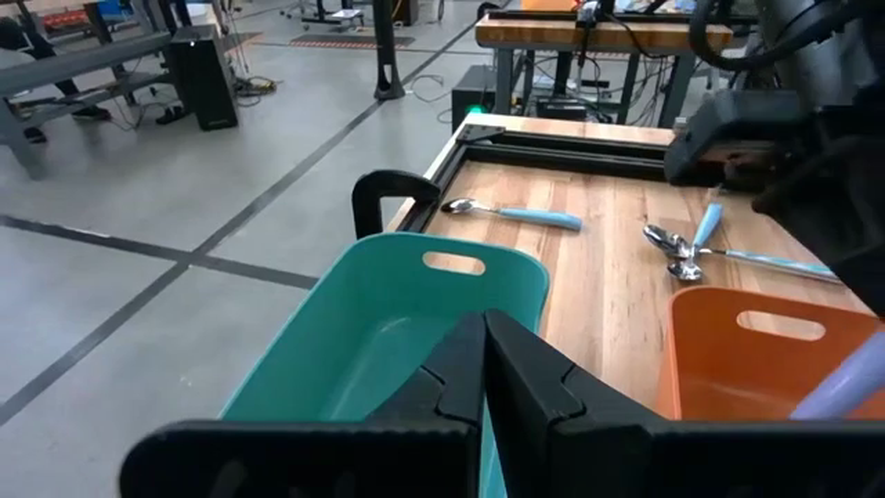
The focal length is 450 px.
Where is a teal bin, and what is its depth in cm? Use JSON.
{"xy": [385, 303], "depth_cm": 35.3}
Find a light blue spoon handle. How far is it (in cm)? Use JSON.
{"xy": [555, 219], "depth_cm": 47.9}
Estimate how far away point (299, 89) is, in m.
3.623
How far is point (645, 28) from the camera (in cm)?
138.2
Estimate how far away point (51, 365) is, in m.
1.410
